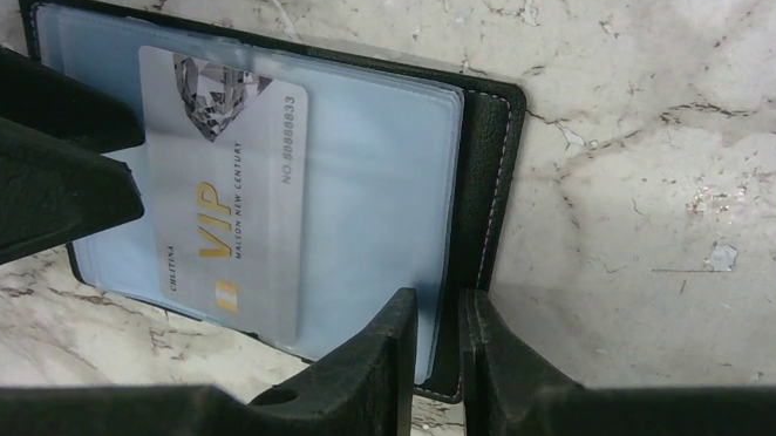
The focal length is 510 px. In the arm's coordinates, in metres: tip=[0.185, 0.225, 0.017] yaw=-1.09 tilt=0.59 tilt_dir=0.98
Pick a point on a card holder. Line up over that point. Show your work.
Card holder: pixel (489, 101)
Where the gripper would land: (442, 295)
Offset right in the image ≈ 0.013 m
Offset up in the image ≈ 0.057 m
Image right, in the arm's axes = (cos(yaw), sin(yaw)) = (cos(-1.09), sin(-1.09)) = (0.462, -0.887)
Image up, in the arm's axes = (-sin(yaw), cos(yaw)) = (0.887, 0.462)
Move = offset right * image right + offset up * image up = 0.013 * (0.462, -0.887) + 0.057 * (0.887, 0.462) = (0.057, 0.015) m
New position = tip + move = (0.185, 0.225) + (0.057, 0.015) = (0.242, 0.240) m
Length of the move = sqrt(0.057^2 + 0.015^2) = 0.059 m
Lined up already (within 0.02 m)? 0.059 >= 0.02, so no
